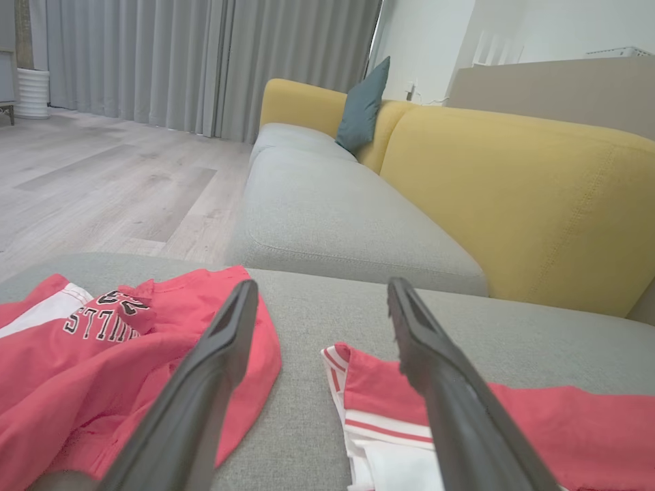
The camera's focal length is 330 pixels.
From where the picture was taken, point [639, 282] is about 704 millimeters away.
From the viewpoint of this photo, point [125, 86] is 3214 millimeters away.
Out of point [534, 356] and point [647, 267], closest to the camera is point [534, 356].
The distance separating point [152, 272] and point [125, 86] is roughly 3672 millimeters.
The distance from point [243, 133] to point [534, 356] is 3646 millimeters.
In camera coordinates, point [179, 344] has a depth of 228 millimeters.
In this photo, of point [243, 133] and point [152, 272], the one closer to the camera is point [152, 272].
